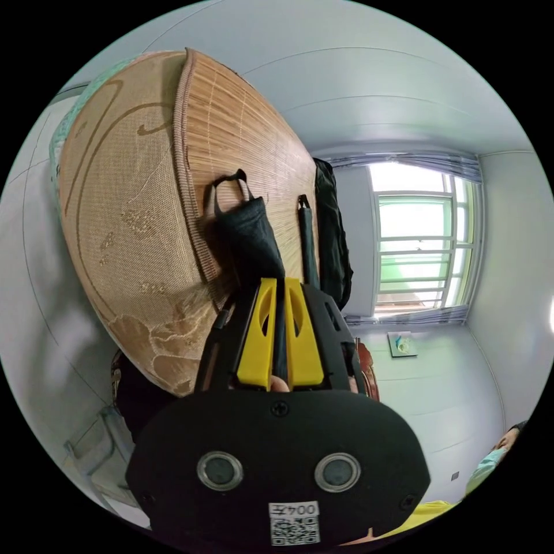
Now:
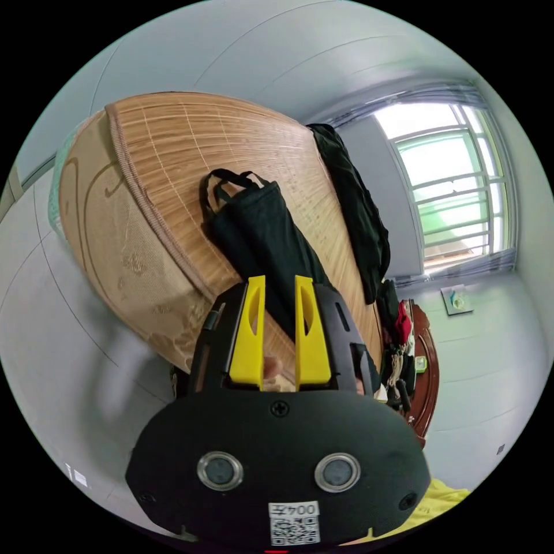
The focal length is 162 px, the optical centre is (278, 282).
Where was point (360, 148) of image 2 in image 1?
[345, 192]
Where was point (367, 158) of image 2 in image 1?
[348, 203]
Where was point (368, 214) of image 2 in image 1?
[340, 253]
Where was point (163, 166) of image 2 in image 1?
[209, 137]
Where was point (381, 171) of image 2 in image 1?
[357, 218]
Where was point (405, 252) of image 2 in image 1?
[360, 295]
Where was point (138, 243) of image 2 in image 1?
[156, 200]
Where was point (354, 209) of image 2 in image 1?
[329, 245]
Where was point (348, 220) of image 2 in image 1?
[321, 254]
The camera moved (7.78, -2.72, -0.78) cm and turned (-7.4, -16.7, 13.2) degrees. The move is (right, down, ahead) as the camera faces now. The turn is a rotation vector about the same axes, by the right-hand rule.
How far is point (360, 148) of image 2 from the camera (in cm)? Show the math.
Same point in image 1: (345, 192)
Lens distortion: too large to triangulate
Estimated depth ≈ 175.1 cm
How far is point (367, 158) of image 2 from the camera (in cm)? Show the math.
Same point in image 1: (348, 203)
Lens distortion: too large to triangulate
Estimated depth ≈ 180.0 cm
